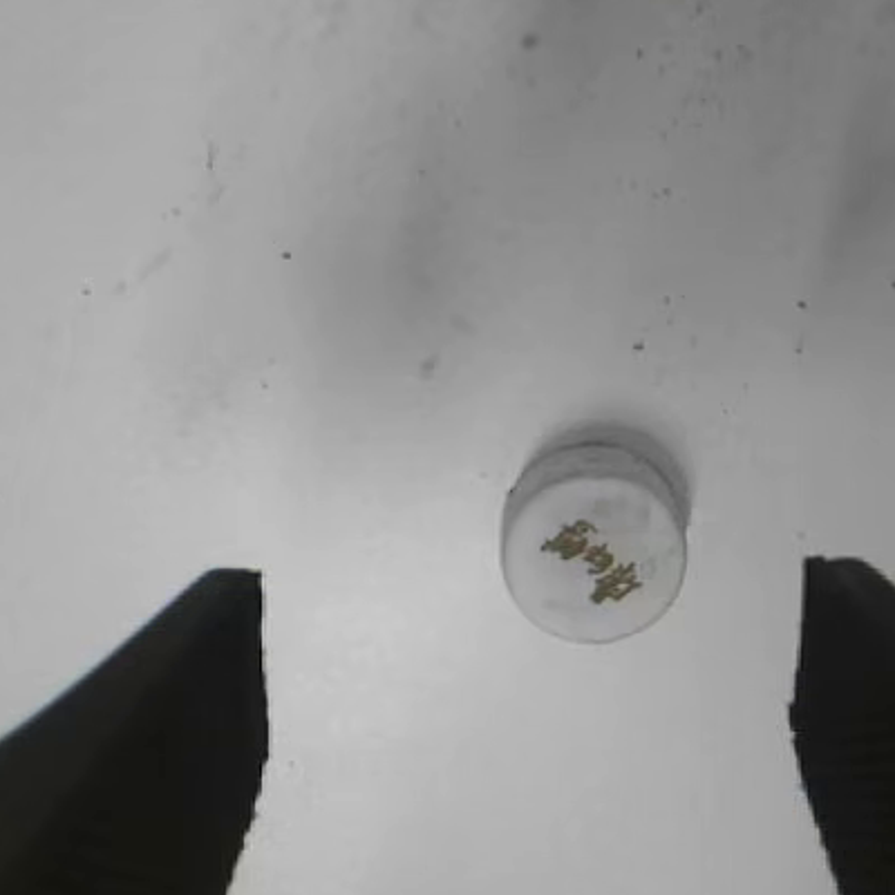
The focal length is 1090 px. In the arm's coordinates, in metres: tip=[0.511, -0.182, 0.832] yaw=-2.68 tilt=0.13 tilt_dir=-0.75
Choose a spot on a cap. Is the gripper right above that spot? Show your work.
Cap: at (594, 542)
Spot straight below the gripper: (543, 506)
Gap right in the picture ≈ 0.007 m
Gap up in the picture ≈ -0.006 m
Picture right, in the arm's axes = (cos(yaw), sin(yaw)) = (cos(-2.68), sin(-2.68)) = (-0.895, -0.445)
Picture up, in the arm's axes = (-sin(yaw), cos(yaw)) = (0.445, -0.895)
Move = gap right × picture right + gap up × picture up = 0.007 × (-0.895, -0.445) + (-0.006) × (0.445, -0.895) = (-0.009, 0.002) m
Target = tip + move = (0.511, -0.182) + (-0.009, 0.002) = (0.502, -0.180) m
Length of the move = √((-0.009)² + 0.002²) = 0.009 m
Lined up (within 0.02 m)? 0.009 < 0.02, so yes
